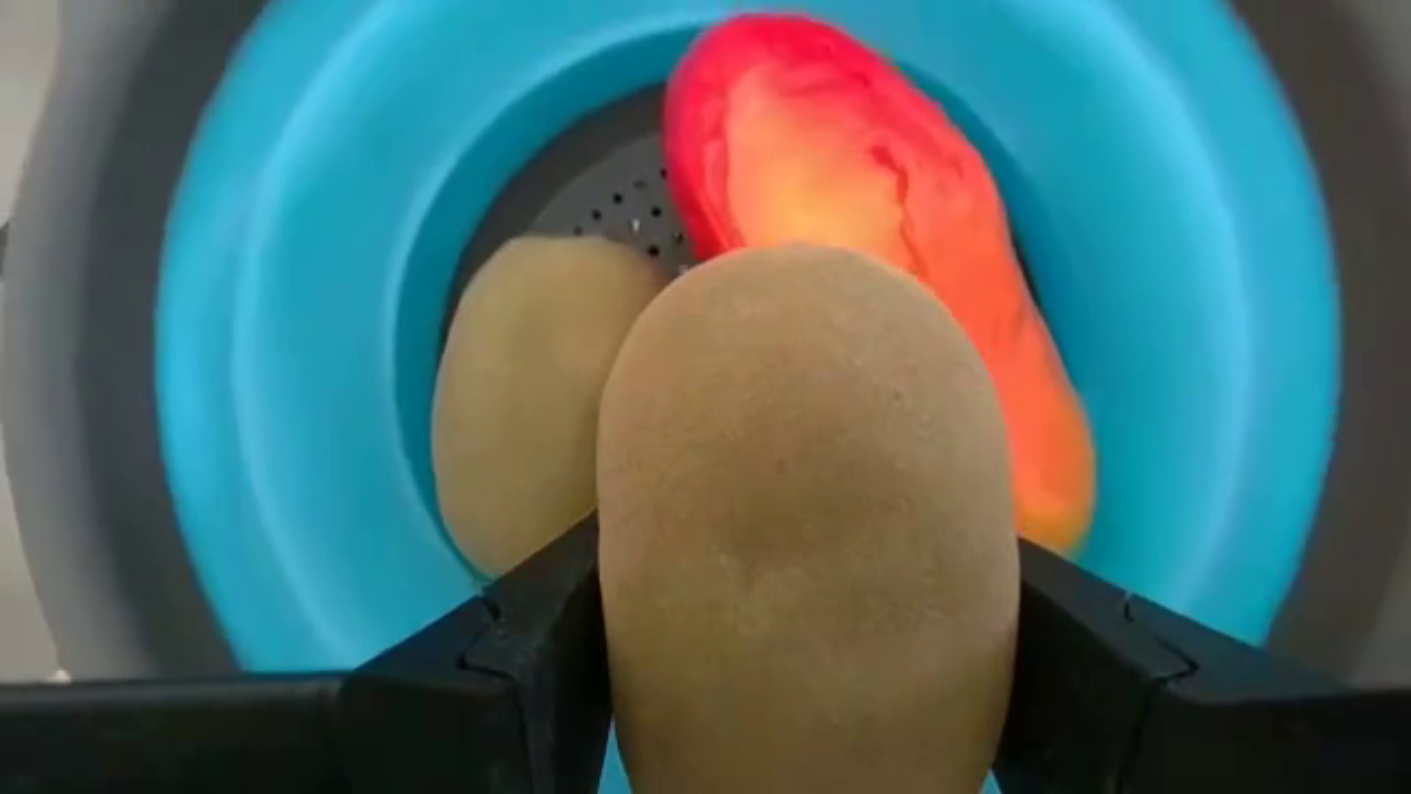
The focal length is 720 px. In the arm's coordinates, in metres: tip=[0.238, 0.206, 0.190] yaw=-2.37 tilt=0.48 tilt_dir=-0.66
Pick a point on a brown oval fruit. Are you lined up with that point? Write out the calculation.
Brown oval fruit: at (805, 486)
Where the gripper would land: (777, 528)
Gap right in the picture ≈ 0.003 m
Gap up in the picture ≈ 0.006 m
Picture right, in the arm's axes = (cos(yaw), sin(yaw)) = (cos(-2.37), sin(-2.37)) = (-0.717, -0.697)
Picture up, in the arm's axes = (-sin(yaw), cos(yaw)) = (0.697, -0.717)
Move = gap right × picture right + gap up × picture up = 0.003 × (-0.717, -0.697) + 0.006 × (0.697, -0.717) = (0.002, -0.006) m
Target = tip + move = (0.238, 0.206) + (0.002, -0.006) = (0.240, 0.200) m
Distance to move = √(0.002² + (-0.006)²) = 0.006 m
Lined up (within 0.02 m)? 0.006 < 0.02, so yes
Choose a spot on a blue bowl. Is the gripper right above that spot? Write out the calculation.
Blue bowl: at (263, 378)
Where the gripper would land: (777, 528)
Gap right in the picture ≈ -0.090 m
Gap up in the picture ≈ 0.026 m
Picture right, in the arm's axes = (cos(yaw), sin(yaw)) = (cos(-2.37), sin(-2.37)) = (-0.717, -0.697)
Picture up, in the arm's axes = (-sin(yaw), cos(yaw)) = (0.697, -0.717)
Move = gap right × picture right + gap up × picture up = -0.090 × (-0.717, -0.697) + 0.026 × (0.697, -0.717) = (0.083, 0.044) m
Target = tip + move = (0.238, 0.206) + (0.083, 0.044) = (0.321, 0.250) m
Distance to move = √(0.083² + 0.044²) = 0.094 m
Lined up (within 0.02 m)? 0.094 ≥ 0.02, so no
